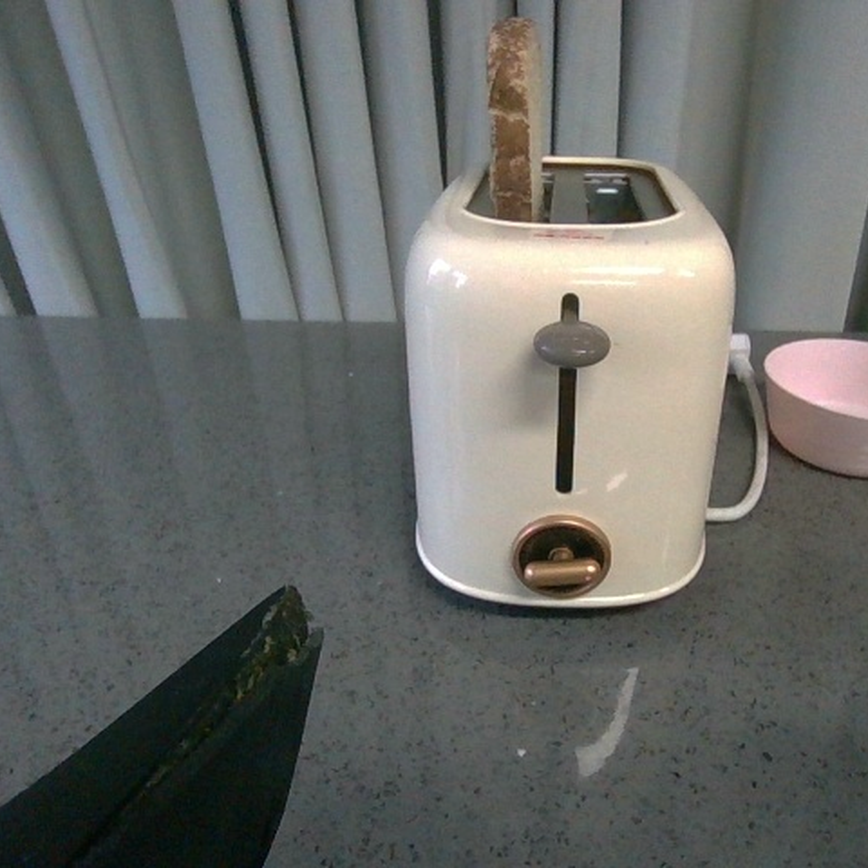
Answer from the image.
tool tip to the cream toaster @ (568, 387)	151 mm
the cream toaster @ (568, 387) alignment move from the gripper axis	right 4 mm, then down 37 mm
